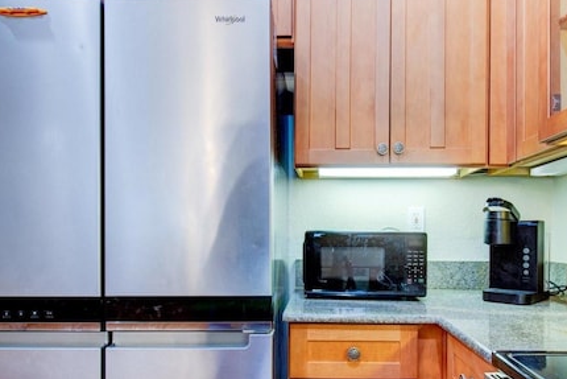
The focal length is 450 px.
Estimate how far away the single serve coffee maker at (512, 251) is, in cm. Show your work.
Edges: (509, 201), (509, 304)
True span ≈ 33.9 cm
Span in the image = 304 − 201 = 103 px
Depth = focal length × true span ÷ span in the image = 450 × 33.9 ÷ 103 = 148.1 cm
